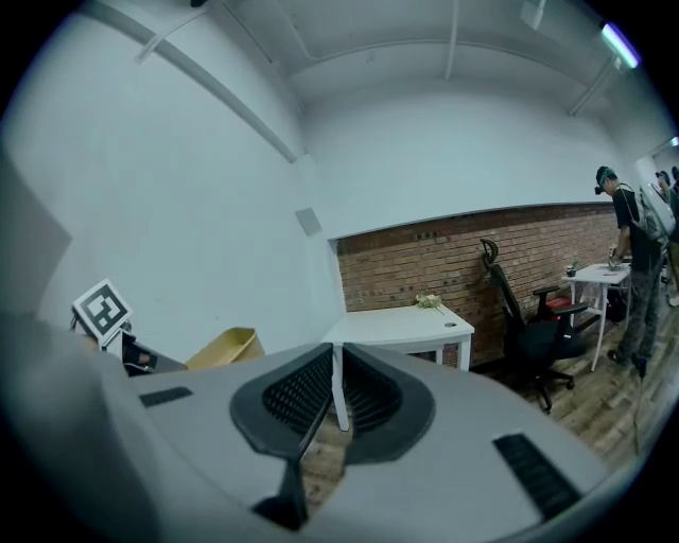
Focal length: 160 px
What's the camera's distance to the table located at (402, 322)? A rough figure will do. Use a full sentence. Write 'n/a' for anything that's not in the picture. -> The z-distance from the camera to the table located at (402, 322) is 94 centimetres.
